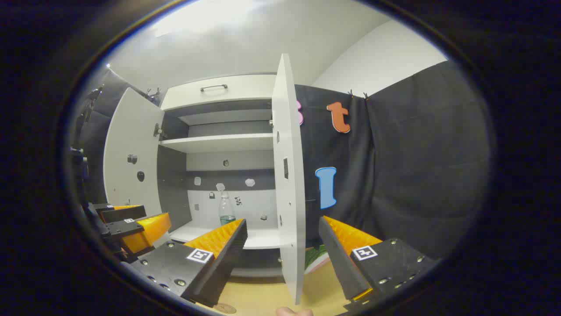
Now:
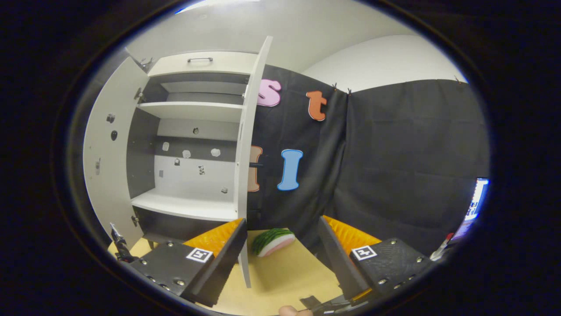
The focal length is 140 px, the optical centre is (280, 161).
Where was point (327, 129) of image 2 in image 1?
[355, 140]
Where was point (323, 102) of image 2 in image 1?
[345, 112]
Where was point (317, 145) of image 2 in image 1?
[348, 158]
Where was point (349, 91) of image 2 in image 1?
[365, 95]
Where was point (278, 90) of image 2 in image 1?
[299, 109]
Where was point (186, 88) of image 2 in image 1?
[205, 120]
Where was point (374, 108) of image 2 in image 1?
[393, 108]
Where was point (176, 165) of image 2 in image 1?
[211, 198]
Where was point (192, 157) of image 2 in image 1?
[226, 189]
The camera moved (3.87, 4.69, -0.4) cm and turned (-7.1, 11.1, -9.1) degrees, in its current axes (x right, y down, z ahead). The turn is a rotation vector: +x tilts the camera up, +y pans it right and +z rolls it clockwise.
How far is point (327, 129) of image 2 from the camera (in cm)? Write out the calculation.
Same point in image 1: (355, 140)
Lens distortion: too large to triangulate
Depth ≈ 97.1 cm
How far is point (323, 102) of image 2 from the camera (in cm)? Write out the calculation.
Same point in image 1: (345, 112)
Lens distortion: too large to triangulate
Depth ≈ 93.7 cm
